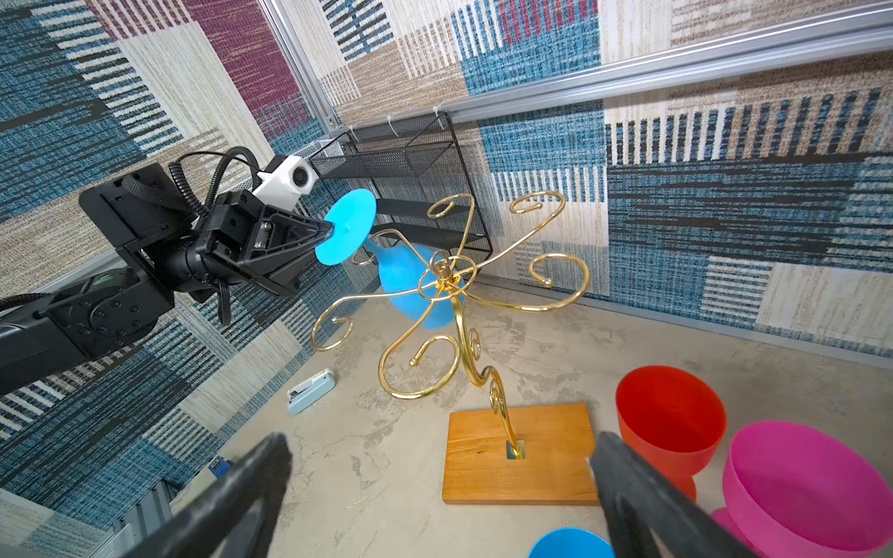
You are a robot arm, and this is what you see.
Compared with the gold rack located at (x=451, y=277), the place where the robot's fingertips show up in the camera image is lower.
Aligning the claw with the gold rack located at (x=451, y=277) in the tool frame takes 0.01 meters right and 0.04 meters down.
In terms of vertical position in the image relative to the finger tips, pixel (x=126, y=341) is further up.
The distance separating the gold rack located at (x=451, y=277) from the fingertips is 0.20 meters.
